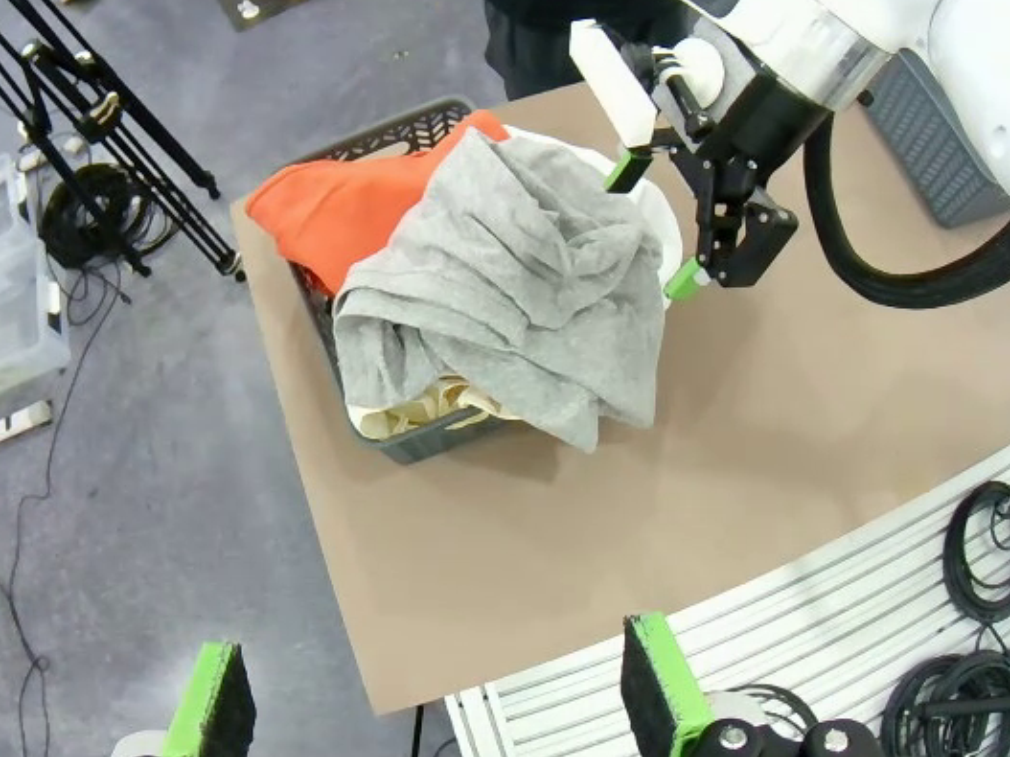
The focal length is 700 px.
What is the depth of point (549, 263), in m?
0.47
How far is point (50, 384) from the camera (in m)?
1.78
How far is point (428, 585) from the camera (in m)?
0.65
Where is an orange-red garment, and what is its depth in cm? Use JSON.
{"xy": [328, 211], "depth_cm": 54.3}
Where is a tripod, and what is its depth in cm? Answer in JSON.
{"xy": [39, 75], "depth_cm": 104.3}
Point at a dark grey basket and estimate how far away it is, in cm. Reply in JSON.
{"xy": [418, 129], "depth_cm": 64.9}
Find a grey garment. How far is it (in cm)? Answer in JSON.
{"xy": [516, 282], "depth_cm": 47.3}
